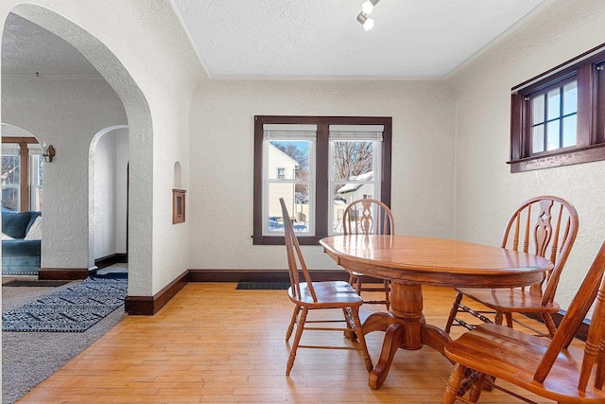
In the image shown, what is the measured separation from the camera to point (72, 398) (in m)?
1.61

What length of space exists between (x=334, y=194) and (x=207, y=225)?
1678mm

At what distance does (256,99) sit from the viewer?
3.89 m

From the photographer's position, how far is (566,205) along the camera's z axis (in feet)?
5.76

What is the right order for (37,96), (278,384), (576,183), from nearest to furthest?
(278,384), (576,183), (37,96)

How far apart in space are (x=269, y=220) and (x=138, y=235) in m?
1.65

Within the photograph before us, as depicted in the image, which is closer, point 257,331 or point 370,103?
point 257,331

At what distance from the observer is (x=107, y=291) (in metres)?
3.46

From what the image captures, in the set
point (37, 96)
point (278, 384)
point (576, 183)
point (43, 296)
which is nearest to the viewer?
point (278, 384)

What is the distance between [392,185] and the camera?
396cm

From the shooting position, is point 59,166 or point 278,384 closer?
point 278,384

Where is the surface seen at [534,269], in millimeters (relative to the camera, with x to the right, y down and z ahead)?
(1010, 292, 1337)

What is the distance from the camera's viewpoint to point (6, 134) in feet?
17.4

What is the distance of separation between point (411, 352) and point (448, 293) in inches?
64.7

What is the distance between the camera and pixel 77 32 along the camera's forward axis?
6.13ft

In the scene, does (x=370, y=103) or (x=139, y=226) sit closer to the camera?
(x=139, y=226)

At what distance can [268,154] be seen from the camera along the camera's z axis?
4023 mm

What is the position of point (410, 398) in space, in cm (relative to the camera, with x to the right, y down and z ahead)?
(58, 105, 163)

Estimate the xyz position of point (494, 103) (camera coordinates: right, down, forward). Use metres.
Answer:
(2.04, -1.04, 3.26)

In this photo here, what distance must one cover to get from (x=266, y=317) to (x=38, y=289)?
280 cm

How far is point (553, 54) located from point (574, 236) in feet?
5.94

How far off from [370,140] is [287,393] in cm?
308

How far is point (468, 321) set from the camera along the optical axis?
2688 mm
